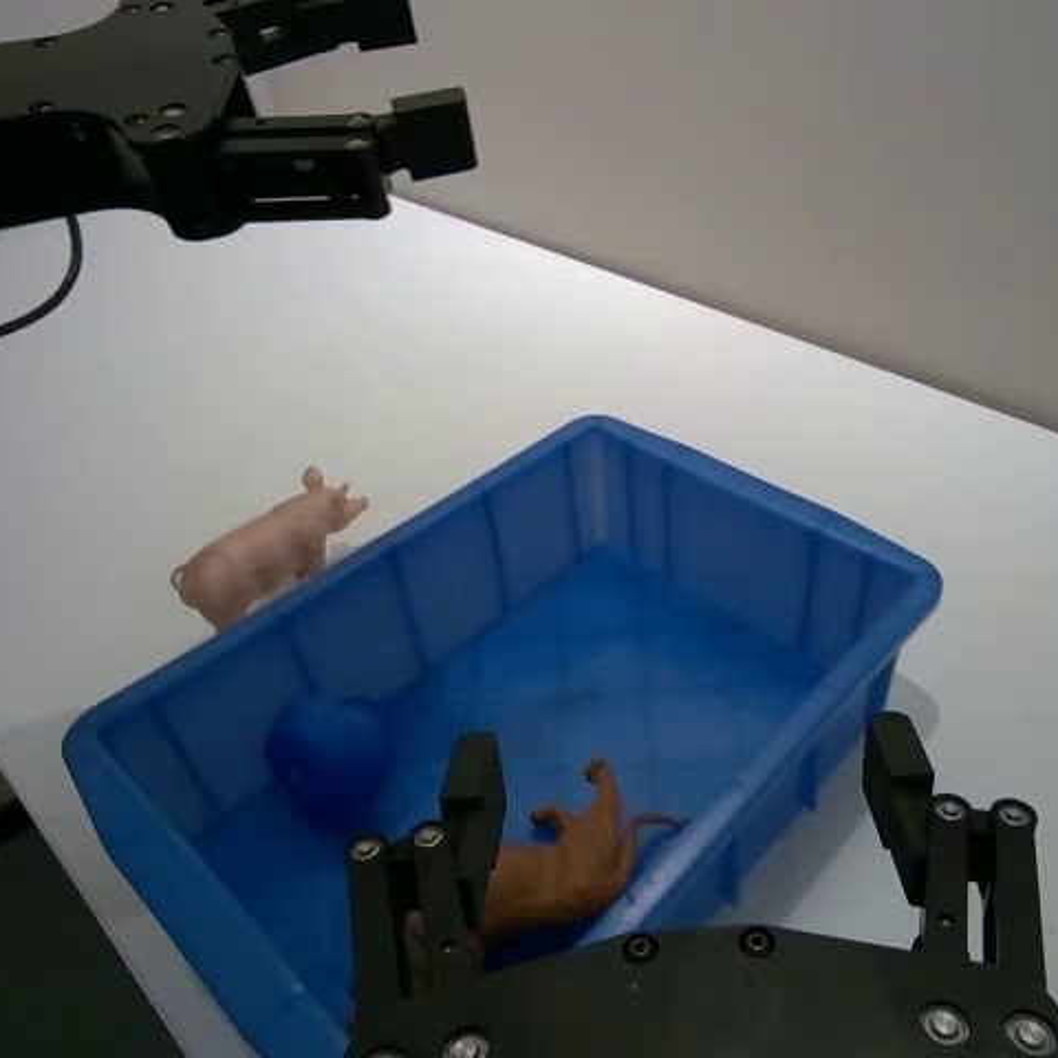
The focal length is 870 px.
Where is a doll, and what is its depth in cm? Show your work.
Pixel: (267, 554)
Edge pixels: (193, 609), (350, 492)
Apparent size = √((350 - 193)² + (609 - 492)²) = 196 px
Real size ≈ 8.3 cm
Distance = focal length · real size / apparent size = 870 · 8.3 / 196 = 36.8 cm
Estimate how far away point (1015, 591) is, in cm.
40.9
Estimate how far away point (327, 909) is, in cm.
28.6
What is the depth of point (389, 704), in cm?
34.9
